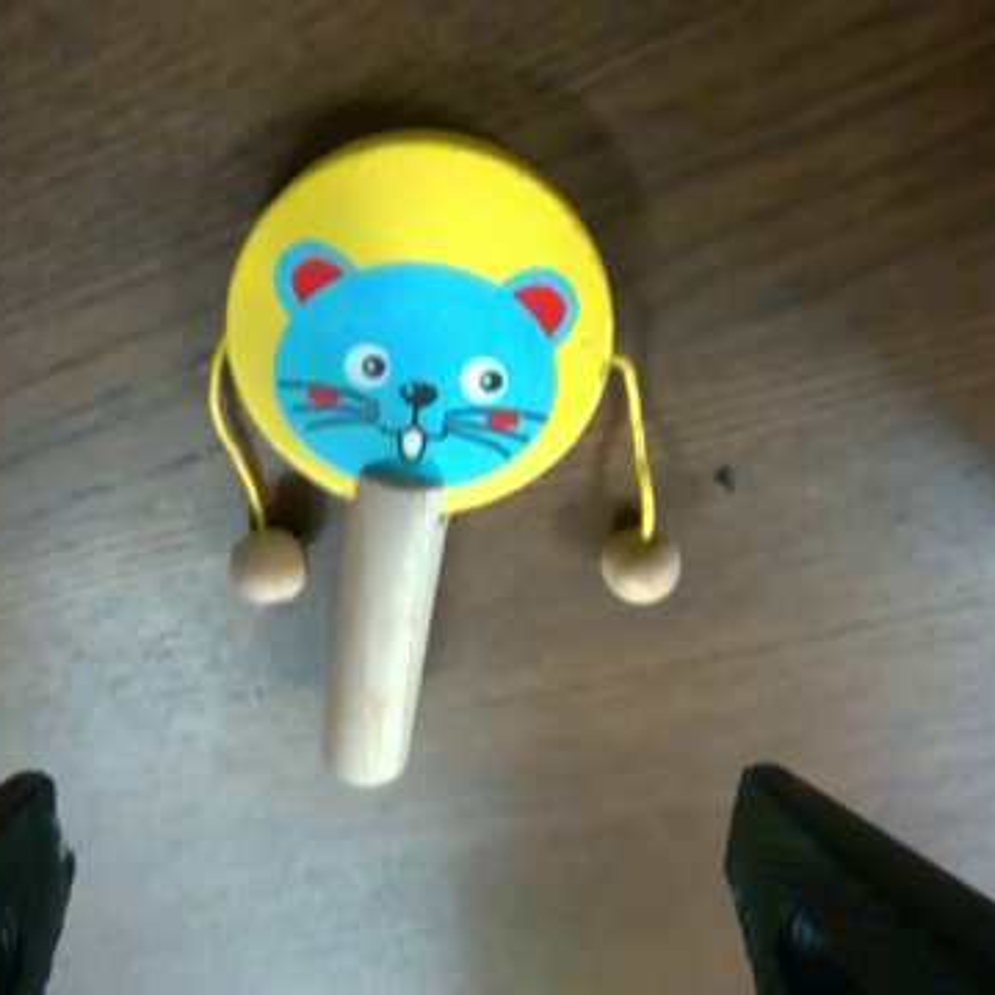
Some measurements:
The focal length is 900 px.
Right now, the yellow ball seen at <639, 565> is 6.2 centimeters from the gripper tips.
